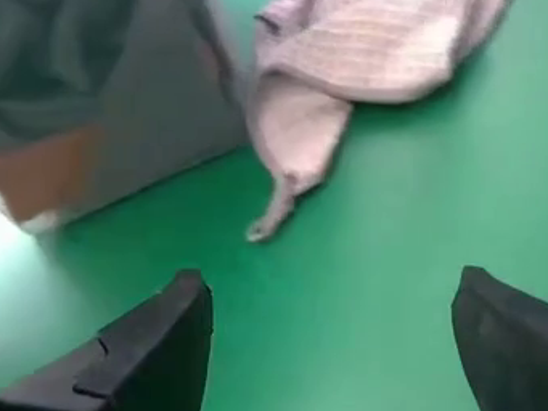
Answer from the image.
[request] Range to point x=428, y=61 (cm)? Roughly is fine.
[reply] 26 cm
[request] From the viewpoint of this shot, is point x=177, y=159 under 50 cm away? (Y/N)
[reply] Y
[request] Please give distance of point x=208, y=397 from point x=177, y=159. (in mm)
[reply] 135 mm
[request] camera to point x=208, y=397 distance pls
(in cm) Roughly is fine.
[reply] 20 cm
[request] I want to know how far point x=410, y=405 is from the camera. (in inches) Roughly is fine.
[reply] 7 in
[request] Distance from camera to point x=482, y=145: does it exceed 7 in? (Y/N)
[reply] Y
